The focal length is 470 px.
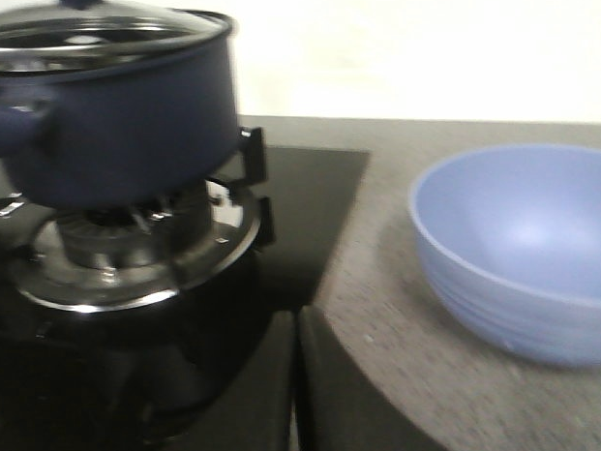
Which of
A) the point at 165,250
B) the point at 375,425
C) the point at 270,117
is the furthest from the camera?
the point at 270,117

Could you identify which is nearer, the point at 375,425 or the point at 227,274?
the point at 375,425

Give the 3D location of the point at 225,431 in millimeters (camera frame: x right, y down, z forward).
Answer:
(-10, 29, 67)

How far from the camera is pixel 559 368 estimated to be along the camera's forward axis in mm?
245

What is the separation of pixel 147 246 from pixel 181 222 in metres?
0.027

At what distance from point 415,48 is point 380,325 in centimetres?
36.0

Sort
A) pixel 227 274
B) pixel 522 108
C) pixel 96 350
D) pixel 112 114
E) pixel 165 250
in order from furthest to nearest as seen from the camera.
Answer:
pixel 522 108 > pixel 227 274 > pixel 165 250 > pixel 96 350 > pixel 112 114

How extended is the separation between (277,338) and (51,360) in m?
0.225

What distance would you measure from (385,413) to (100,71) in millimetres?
224

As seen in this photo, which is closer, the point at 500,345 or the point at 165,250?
the point at 500,345

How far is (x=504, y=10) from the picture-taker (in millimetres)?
483

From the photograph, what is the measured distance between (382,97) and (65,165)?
391 mm

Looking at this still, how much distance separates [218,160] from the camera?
0.311 metres

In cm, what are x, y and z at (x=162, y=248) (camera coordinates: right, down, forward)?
(-8.9, 1.5, 30.5)

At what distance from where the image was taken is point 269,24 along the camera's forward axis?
539mm

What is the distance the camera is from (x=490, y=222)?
32.0 cm

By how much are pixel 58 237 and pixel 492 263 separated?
0.293 m

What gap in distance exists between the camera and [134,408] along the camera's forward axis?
239 mm

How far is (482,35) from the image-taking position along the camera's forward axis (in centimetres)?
50.0

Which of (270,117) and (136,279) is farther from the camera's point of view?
(270,117)

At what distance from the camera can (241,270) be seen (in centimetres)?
32.5

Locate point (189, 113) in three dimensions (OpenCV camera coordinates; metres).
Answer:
(-0.065, -0.065, 0.277)

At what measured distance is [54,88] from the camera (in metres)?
0.237
